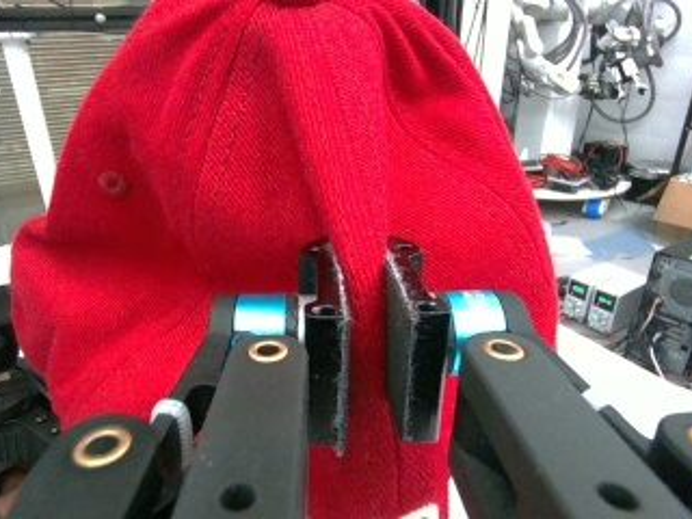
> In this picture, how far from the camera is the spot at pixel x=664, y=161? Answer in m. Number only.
2.96
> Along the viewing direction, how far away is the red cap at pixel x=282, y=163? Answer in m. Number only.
0.11
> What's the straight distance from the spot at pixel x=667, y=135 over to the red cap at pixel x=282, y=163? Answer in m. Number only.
3.48
